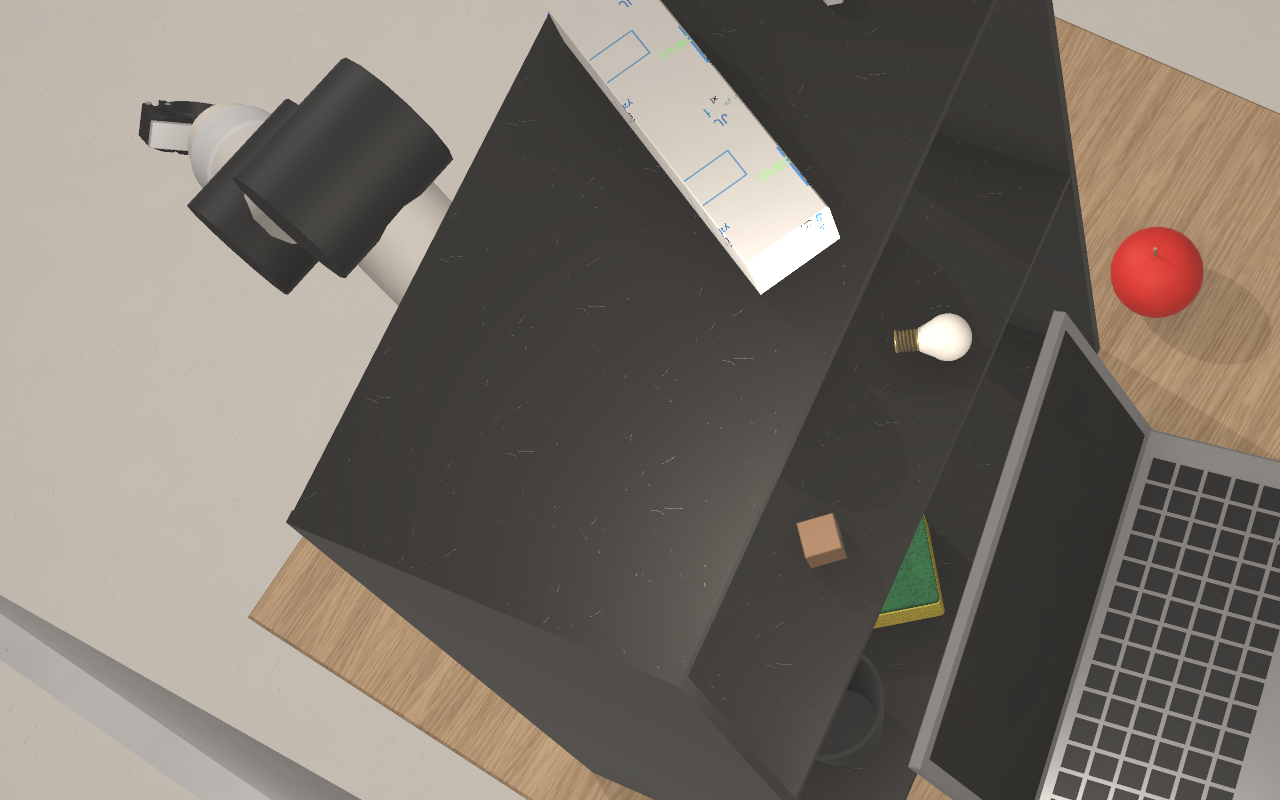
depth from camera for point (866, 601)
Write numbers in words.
One hundred twenty-nine centimetres.

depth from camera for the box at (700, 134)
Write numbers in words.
One hundred six centimetres.

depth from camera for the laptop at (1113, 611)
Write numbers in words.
One hundred fifty-three centimetres.

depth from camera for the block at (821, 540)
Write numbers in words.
One hundred twenty-eight centimetres.

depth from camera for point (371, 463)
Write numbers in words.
One hundred seven centimetres.

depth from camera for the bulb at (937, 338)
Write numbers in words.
One hundred thirty-one centimetres.

